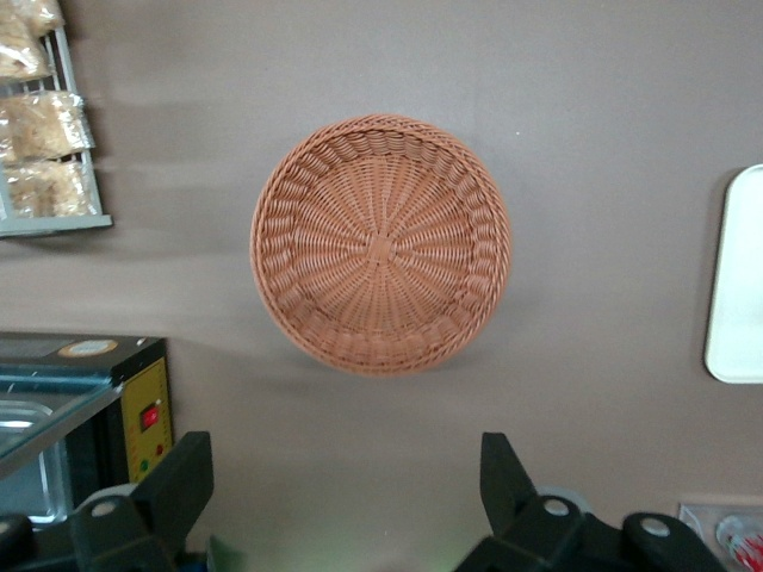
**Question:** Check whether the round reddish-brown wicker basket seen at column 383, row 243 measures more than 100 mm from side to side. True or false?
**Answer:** true

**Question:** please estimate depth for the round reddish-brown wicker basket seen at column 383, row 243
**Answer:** 55.7 cm

